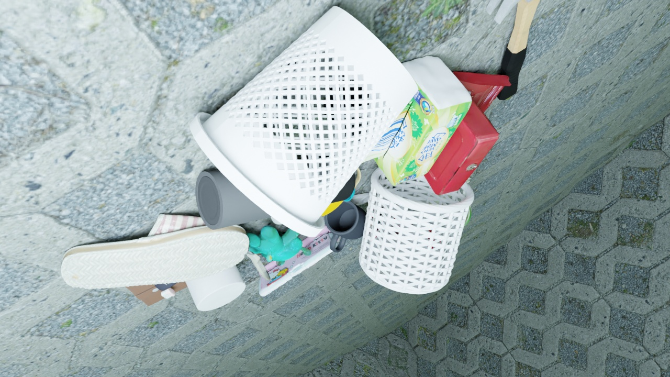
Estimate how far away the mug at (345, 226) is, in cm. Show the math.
Edges: (341, 203), (341, 250)
Real size: about 9.4 cm
Size in pixels = 250 - 203 = 47 px
Focal length: about 480 px
Depth = focal length * real size / size in pixels = 480 * 9.4 / 47 = 96.0 cm
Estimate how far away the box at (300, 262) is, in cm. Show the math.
Edges: (258, 283), (332, 235)
Real size: about 19.4 cm
Size in pixels = sqrt((332 - 258)^2 + (283 - 235)^2) = 88 px
Depth = focal length * real size / size in pixels = 480 * 19.4 / 88 = 105.8 cm
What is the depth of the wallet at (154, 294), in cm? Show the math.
Edges: (128, 289), (186, 284)
Real size: about 10.6 cm
Size in pixels = sqrt((186 - 128)^2 + (289 - 284)^2) = 58 px
Depth = focal length * real size / size in pixels = 480 * 10.6 / 58 = 87.7 cm
